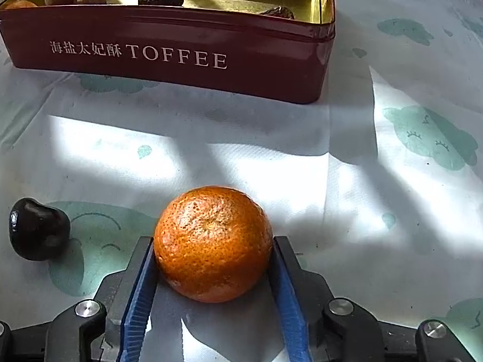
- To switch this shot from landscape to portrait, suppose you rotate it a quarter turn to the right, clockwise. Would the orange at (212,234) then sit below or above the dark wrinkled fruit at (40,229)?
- below
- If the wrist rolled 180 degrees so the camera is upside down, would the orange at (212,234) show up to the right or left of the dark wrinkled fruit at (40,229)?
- left
